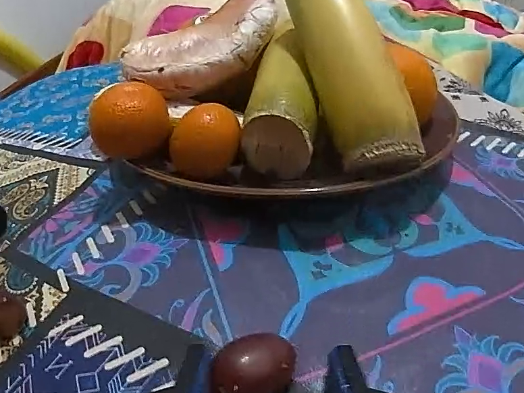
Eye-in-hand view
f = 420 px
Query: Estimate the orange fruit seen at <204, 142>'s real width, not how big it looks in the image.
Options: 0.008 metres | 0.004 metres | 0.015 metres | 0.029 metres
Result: 0.029 metres
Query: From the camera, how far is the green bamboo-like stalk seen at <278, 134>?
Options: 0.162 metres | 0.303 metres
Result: 0.162 metres
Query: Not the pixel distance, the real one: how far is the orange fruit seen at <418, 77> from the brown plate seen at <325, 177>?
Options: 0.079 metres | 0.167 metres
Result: 0.079 metres
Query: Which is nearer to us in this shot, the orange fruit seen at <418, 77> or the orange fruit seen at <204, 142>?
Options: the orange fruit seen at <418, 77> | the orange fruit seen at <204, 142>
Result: the orange fruit seen at <204, 142>
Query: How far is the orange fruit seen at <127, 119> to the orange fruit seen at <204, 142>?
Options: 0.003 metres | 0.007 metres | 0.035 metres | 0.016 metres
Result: 0.035 metres
